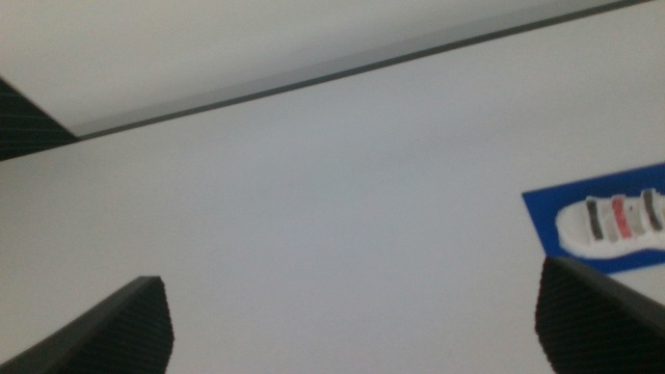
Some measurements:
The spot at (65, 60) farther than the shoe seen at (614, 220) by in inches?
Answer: 5.0 inches
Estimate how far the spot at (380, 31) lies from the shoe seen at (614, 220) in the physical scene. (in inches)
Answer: 14.1 inches
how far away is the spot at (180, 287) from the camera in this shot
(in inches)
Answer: 20.3 inches
